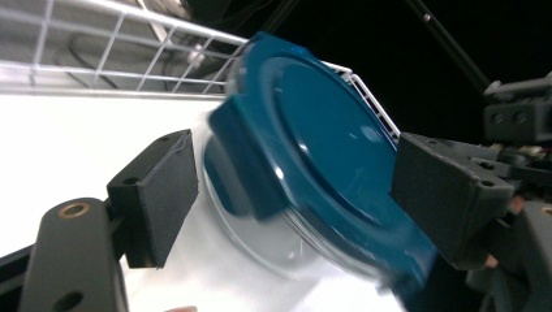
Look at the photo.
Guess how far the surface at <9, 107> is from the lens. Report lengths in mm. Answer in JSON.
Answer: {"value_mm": 267}
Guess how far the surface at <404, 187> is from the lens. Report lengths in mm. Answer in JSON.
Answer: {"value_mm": 124}
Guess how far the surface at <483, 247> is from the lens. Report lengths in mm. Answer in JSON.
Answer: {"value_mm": 83}
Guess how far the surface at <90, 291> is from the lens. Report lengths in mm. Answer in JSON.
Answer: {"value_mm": 49}
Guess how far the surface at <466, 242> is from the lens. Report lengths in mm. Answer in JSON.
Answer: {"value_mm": 83}
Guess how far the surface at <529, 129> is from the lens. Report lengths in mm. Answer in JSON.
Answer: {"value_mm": 215}
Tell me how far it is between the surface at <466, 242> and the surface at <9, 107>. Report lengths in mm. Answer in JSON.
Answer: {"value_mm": 367}
